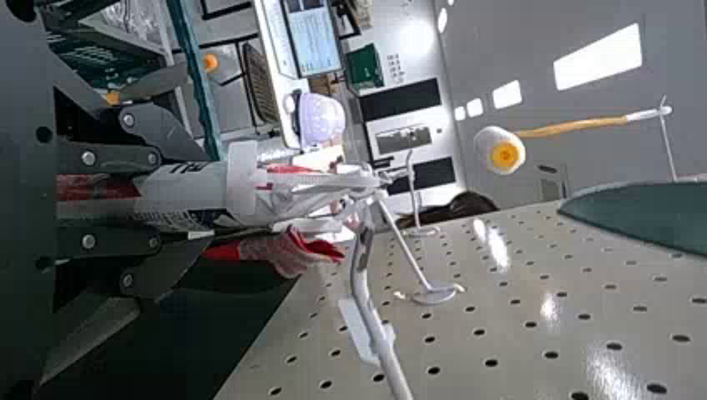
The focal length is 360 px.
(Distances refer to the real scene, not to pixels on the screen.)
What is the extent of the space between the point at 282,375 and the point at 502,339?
0.130 m

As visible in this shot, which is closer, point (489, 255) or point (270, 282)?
point (270, 282)

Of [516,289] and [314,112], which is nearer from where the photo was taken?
[516,289]

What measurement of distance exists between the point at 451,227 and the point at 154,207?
37.5cm

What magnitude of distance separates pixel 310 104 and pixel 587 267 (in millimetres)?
1460

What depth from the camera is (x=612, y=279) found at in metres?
0.237

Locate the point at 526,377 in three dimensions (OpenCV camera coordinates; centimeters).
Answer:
(7.8, 8.4, 16.9)

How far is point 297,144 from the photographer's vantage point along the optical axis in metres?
1.561

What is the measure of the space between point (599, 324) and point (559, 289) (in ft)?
0.151

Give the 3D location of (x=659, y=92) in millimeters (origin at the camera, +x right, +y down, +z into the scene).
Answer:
(1919, -678, 2295)

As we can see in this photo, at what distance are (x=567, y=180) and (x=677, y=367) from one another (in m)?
4.337

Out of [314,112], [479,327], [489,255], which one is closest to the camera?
[479,327]

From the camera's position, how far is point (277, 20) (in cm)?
157.3

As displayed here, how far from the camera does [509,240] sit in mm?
352

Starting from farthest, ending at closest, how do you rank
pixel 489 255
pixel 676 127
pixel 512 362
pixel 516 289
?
pixel 676 127 → pixel 489 255 → pixel 516 289 → pixel 512 362

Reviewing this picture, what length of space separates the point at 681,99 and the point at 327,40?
6.986 feet

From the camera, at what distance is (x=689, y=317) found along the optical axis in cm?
18.3

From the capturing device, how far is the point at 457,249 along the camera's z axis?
1.195ft

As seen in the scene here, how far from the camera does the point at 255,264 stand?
0.266 metres

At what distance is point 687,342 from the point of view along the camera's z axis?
0.168 meters

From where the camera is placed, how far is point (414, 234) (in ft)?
1.469

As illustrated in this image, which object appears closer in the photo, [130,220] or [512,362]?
[130,220]

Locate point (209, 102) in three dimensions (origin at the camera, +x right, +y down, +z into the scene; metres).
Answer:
(-0.117, -0.075, 0.283)
